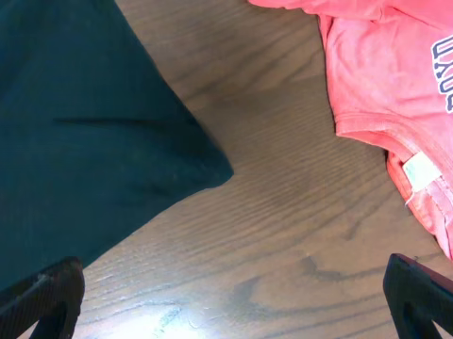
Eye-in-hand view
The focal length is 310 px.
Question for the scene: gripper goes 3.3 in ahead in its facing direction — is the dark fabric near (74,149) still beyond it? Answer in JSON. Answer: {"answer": true}
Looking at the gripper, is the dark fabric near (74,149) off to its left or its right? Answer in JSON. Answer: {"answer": "left"}
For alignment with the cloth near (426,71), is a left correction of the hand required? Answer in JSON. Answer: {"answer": false}
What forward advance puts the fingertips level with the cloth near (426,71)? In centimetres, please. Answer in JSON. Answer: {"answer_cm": 29}
